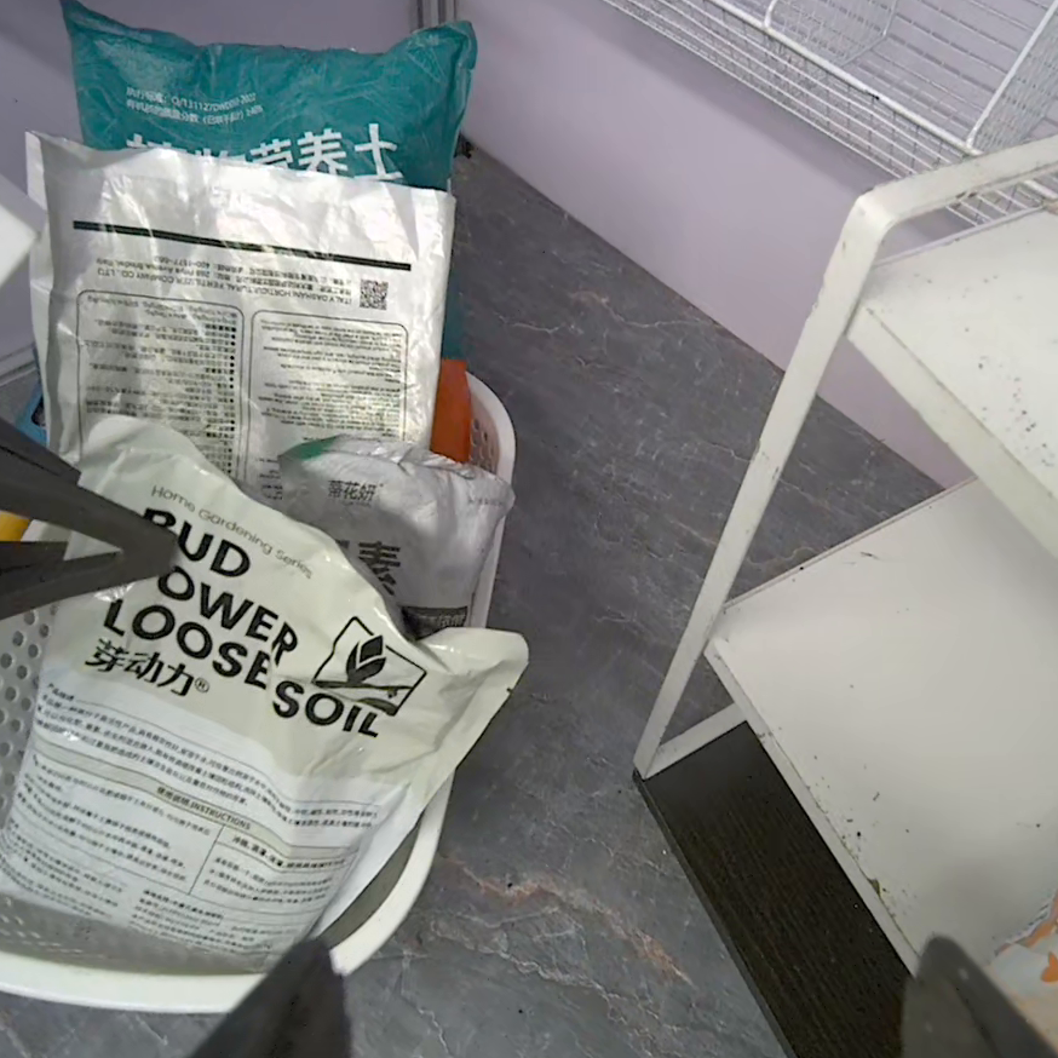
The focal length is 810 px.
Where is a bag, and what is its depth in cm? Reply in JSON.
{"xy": [252, 737], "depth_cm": 31.1}
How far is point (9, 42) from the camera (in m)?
0.536
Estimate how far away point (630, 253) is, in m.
0.744
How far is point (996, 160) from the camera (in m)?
0.211
